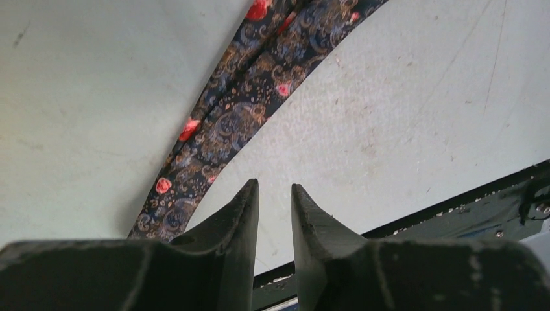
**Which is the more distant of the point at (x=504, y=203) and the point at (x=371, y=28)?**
The point at (x=504, y=203).

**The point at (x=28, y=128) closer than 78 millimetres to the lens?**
No.

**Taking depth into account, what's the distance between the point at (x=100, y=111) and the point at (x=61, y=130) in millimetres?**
Around 27 millimetres.

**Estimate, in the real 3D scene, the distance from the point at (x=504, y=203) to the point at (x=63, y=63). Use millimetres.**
Around 433 millimetres.

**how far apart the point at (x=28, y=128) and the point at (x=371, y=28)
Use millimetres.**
Around 224 millimetres.

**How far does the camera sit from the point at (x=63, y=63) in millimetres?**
Around 154 millimetres.

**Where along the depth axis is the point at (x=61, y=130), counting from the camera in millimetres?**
Around 172 millimetres.

